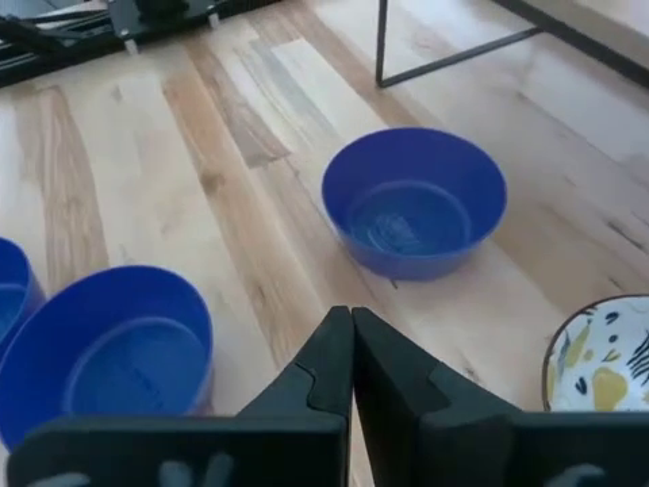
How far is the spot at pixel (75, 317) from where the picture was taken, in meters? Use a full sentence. Measured from the camera, the spot at pixel (75, 317) is 0.263 m away.
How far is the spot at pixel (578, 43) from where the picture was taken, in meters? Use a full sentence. Measured from the camera, the spot at pixel (578, 43) is 0.444 m away.
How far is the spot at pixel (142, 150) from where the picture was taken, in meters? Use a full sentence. Measured from the camera, the spot at pixel (142, 150) is 0.400 m away.
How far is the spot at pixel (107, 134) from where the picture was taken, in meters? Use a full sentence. Measured from the camera, the spot at pixel (107, 134) is 0.420 m away.
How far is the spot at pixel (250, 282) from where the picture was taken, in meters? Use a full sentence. Measured from the camera, the spot at pixel (250, 282) is 0.302 m away.
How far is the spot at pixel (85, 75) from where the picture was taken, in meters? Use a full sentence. Measured from the camera, the spot at pixel (85, 75) is 0.490 m away.
